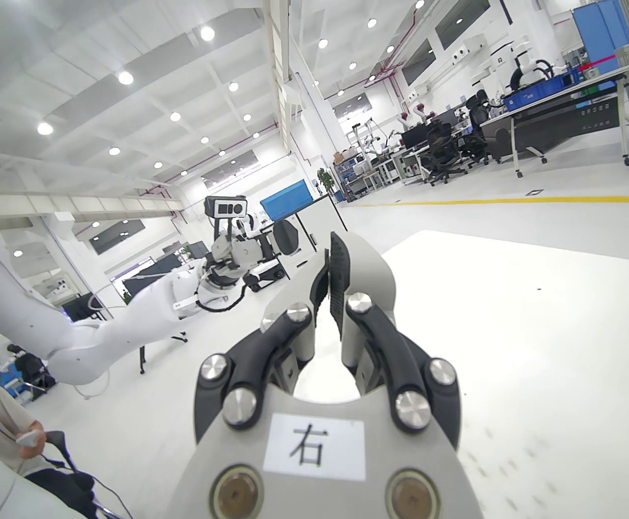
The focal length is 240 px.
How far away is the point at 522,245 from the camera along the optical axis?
39.8cm

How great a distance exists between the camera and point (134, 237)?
533.5cm

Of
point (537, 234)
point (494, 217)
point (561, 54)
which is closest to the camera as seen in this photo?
point (537, 234)

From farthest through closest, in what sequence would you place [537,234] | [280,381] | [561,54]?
[561,54], [537,234], [280,381]

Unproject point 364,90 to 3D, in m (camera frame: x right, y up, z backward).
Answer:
(1.259, 4.255, -6.131)

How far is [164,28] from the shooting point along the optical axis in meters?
2.53

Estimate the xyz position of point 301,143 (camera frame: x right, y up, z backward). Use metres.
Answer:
(-0.391, 2.764, -6.018)

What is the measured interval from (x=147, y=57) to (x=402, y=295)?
415.1 cm

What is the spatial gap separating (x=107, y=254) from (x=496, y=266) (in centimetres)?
697.7

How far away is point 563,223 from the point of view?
1.48 meters

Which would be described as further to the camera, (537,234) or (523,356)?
(537,234)

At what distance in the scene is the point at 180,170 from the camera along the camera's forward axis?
5750 mm

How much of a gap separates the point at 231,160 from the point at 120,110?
2.91 m

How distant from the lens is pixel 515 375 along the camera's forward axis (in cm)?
22.6

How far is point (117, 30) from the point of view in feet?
7.31

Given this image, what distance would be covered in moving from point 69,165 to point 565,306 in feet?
18.33

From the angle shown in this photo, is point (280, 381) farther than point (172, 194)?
No

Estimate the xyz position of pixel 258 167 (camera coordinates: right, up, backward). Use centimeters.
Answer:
(-153.3, 217.4, -613.7)

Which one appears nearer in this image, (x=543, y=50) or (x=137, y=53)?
(x=137, y=53)

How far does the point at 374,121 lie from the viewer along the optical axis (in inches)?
240.77

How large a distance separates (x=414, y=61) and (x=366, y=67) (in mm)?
1224

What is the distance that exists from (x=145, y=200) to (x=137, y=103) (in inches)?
112.34

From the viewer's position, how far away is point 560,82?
183.3 cm
